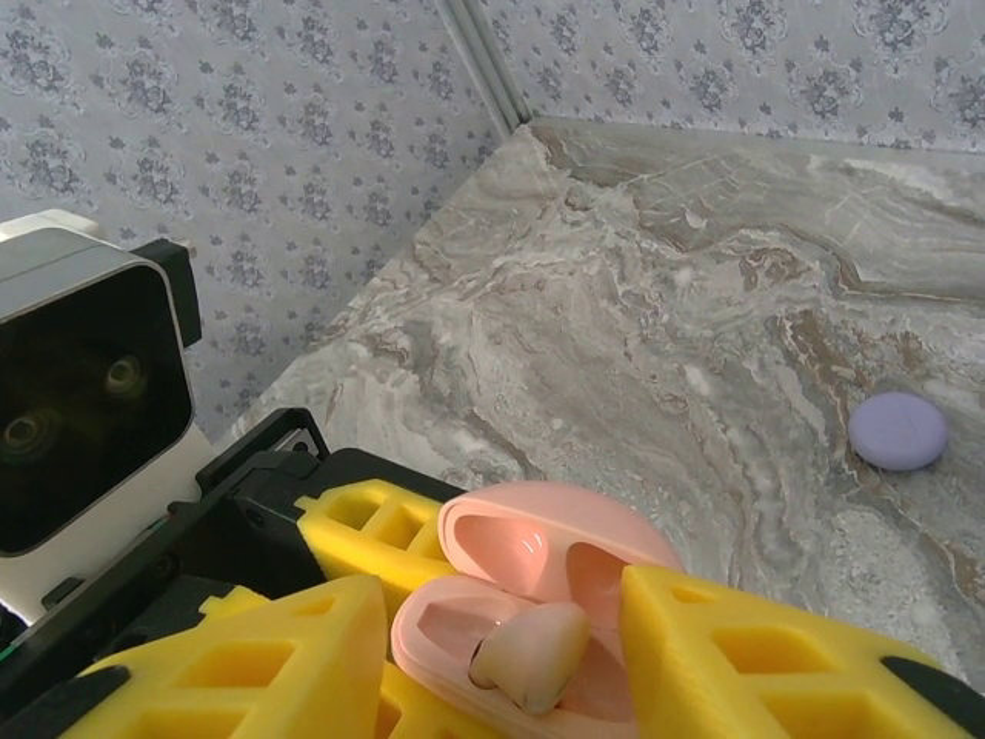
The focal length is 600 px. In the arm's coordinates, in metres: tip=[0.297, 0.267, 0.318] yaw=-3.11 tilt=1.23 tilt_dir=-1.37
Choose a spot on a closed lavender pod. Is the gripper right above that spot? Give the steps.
Closed lavender pod: at (902, 430)
Going straight down, the gripper lands at: (516, 610)
Offset right in the image ≈ 0.138 m
Offset up in the image ≈ 0.174 m
Image right, in the arm's axes = (cos(yaw), sin(yaw)) = (cos(-3.11), sin(-3.11)) = (-1.000, -0.032)
Image up, in the arm's axes = (-sin(yaw), cos(yaw)) = (0.032, -1.000)
Move = offset right * image right + offset up * image up = 0.138 * (-1.000, -0.032) + 0.174 * (0.032, -1.000) = (-0.132, -0.178) m
Goal = tip + move = (0.297, 0.267) + (-0.132, -0.178) = (0.165, 0.089) m
Length of the move = sqrt((-0.132)^2 + (-0.178)^2) = 0.222 m
Lined up (within 0.02 m)? 0.222 >= 0.02, so no
